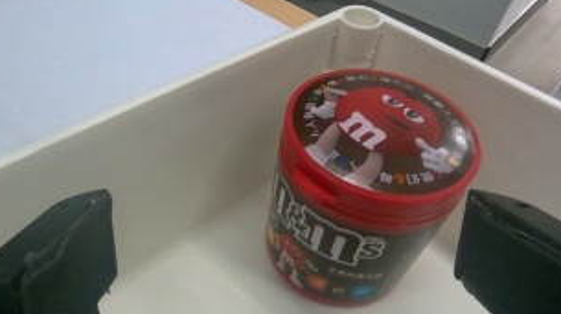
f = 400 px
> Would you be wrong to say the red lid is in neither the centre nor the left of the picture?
No.
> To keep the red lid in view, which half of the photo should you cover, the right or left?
Left.
